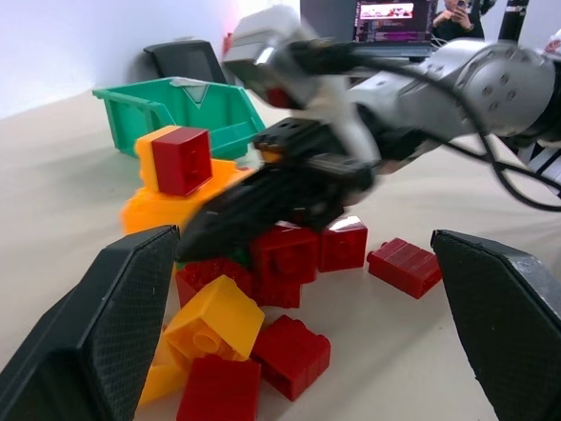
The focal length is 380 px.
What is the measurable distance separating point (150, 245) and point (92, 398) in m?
0.032

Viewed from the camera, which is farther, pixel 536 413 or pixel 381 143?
pixel 381 143

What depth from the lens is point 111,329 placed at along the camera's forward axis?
0.063m

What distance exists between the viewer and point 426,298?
247 millimetres

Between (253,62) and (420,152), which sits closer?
(253,62)

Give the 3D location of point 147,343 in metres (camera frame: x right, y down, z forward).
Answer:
(-0.028, 0.028, 0.078)

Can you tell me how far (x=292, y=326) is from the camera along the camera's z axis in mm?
205

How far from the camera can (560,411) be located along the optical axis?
6.0 cm

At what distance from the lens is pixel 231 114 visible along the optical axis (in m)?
0.500

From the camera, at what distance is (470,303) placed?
0.083 metres

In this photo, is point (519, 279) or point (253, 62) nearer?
point (519, 279)

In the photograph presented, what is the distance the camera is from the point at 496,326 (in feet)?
0.239

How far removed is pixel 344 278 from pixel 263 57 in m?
0.158

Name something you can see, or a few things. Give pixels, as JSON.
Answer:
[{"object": "person", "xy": [455, 10]}]

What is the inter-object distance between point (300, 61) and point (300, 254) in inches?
4.12

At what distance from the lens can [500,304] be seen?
0.237ft

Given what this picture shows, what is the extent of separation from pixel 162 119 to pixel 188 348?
0.290 metres

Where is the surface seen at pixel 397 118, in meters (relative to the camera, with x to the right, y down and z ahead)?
(0.073, -0.057, 0.234)
